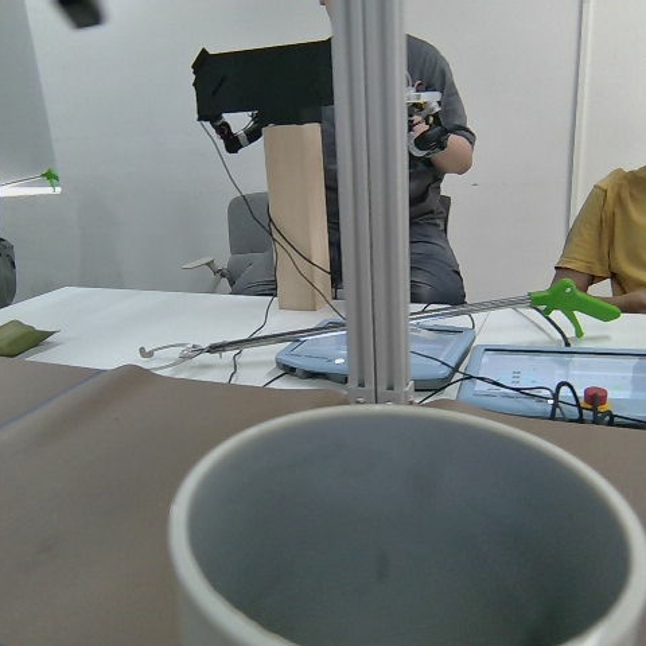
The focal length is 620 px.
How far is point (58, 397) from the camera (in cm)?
75.9
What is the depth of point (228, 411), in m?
0.691
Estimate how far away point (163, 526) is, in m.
0.497
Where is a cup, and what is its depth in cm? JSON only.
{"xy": [374, 524], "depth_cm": 14.9}
